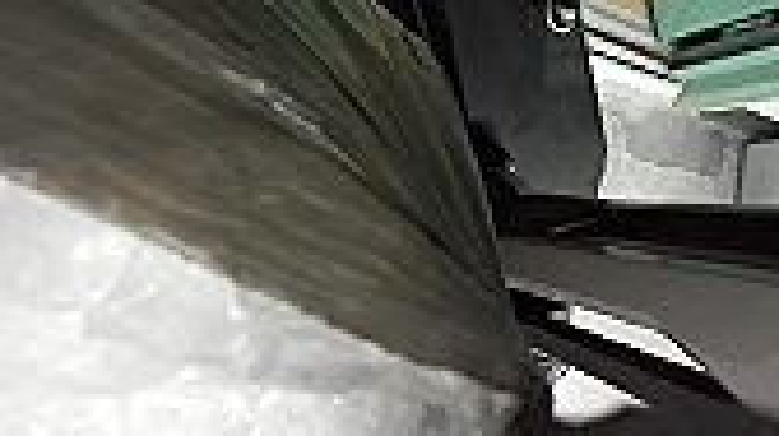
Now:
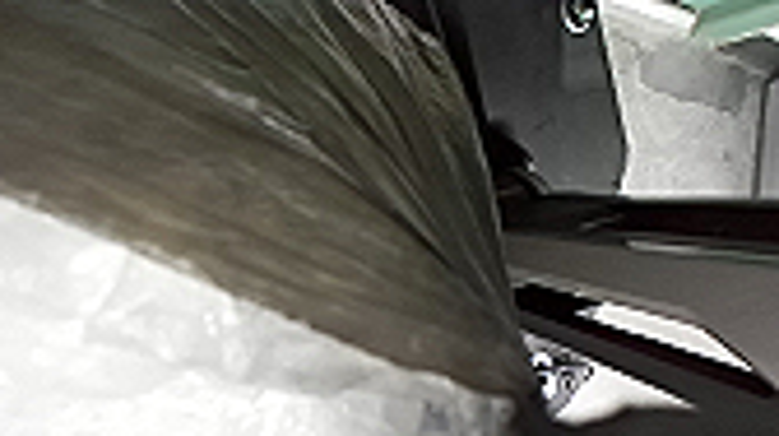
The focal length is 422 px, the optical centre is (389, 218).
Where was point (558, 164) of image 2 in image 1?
[538, 165]
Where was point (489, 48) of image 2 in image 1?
[471, 47]
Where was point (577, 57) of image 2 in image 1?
[558, 58]
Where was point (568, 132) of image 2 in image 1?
[548, 132]
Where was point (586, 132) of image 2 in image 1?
[567, 133]
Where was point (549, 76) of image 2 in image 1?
[531, 76]
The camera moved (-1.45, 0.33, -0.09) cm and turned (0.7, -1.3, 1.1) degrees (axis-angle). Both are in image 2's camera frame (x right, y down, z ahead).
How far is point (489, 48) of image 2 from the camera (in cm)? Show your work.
Match in image 1: (471, 47)
Lens distortion: small
Without the rotation = (471, 47) rotated by (-0.7, 1.3, -1.1) degrees = (477, 51)
Shift in x = 477 - 489 = -12 px
Pixels from centre = 477 - 389 = 88 px
Depth = (focal length * move right - pixels from centre * move ahead) / shift = (422 * (-1.45) - 88 * (-0.09)) / (-12) = (-611.9 - (-7.92)) / (-12) = -603.98 / (-12) = 50.3 cm
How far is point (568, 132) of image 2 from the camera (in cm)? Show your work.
Match in image 1: (548, 132)
Lens distortion: small
Without the rotation = (548, 132) rotated by (-0.7, 1.3, -1.1) degrees = (557, 133)
Shift in x = 557 - 568 = -11 px
Pixels from centre = 557 - 389 = 168 px
Depth = (focal length * move right - pixels from centre * move ahead) / shift = (422 * (-1.45) - 168 * (-0.09)) / (-11) = (-611.9 - (-15.12)) / (-11) = -596.78 / (-11) = 54.3 cm
